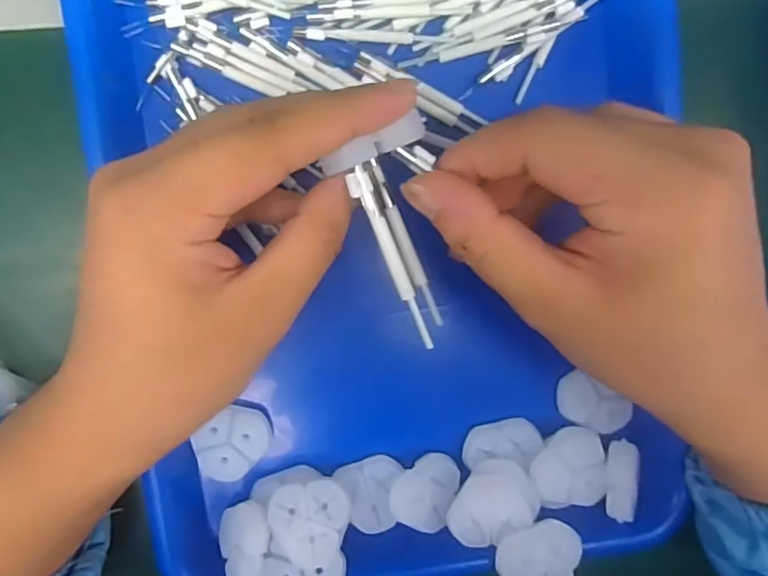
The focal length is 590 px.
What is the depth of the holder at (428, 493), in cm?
27.8
